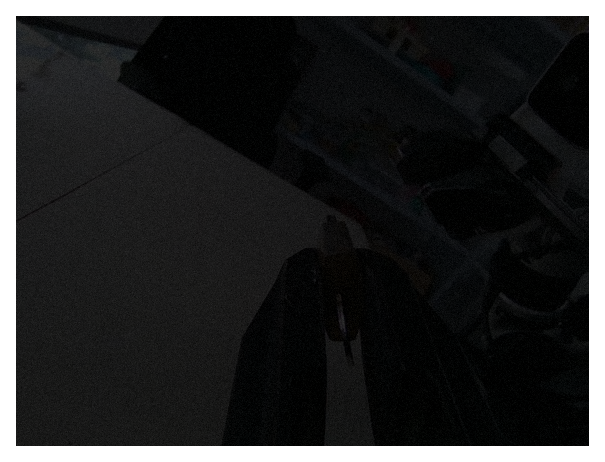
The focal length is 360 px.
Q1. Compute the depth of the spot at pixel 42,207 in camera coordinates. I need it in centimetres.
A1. From the look of it, the spot at pixel 42,207 is 27.6 cm from the camera.

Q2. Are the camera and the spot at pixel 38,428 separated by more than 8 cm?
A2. Yes

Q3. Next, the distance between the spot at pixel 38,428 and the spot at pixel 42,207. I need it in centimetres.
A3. Measured in 3D, the distance from the spot at pixel 38,428 to the spot at pixel 42,207 is 18.0 cm.

